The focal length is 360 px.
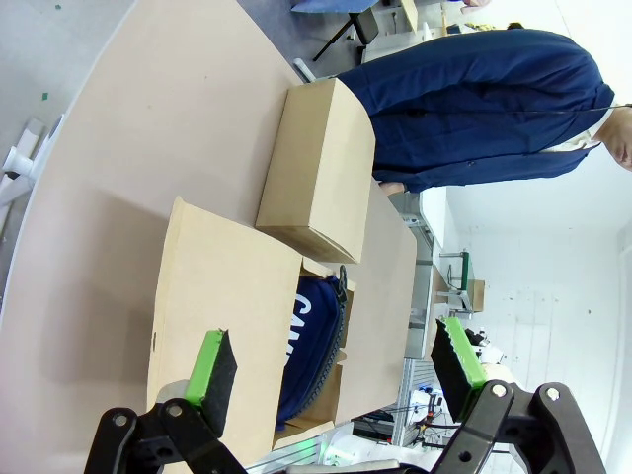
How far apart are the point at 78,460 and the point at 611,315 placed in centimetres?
404.1

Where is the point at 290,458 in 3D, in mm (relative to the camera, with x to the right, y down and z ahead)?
(-66, 568, 822)

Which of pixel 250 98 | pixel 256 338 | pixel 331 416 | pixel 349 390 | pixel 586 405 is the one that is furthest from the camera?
pixel 586 405

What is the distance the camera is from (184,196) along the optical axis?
1.222 ft

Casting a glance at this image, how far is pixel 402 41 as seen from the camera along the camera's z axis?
2.385 m

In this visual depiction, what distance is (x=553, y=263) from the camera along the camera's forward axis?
10.312ft

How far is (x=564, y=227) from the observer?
3156mm

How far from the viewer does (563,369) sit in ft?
8.922

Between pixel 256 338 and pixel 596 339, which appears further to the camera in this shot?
pixel 596 339

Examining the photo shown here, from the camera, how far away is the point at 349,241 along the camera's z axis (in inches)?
21.01

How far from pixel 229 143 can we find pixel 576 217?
12.334ft

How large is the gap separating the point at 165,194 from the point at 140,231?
5.0 centimetres

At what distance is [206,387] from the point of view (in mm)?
102

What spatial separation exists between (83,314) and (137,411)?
12.0cm

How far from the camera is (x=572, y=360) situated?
2707 mm

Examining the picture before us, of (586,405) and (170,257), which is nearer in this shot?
(170,257)

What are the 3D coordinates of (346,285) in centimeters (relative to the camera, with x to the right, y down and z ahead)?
(4.4, 6.4, 52.3)

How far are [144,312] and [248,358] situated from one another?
11.5 centimetres

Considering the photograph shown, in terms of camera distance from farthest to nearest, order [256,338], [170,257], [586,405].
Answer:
[586,405] → [256,338] → [170,257]

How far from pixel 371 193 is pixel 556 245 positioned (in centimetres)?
333.1

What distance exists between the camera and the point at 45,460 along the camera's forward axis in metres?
0.209

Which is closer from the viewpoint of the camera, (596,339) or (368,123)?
(368,123)

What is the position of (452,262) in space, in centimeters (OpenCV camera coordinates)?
(93.9, 13.7, 234.1)
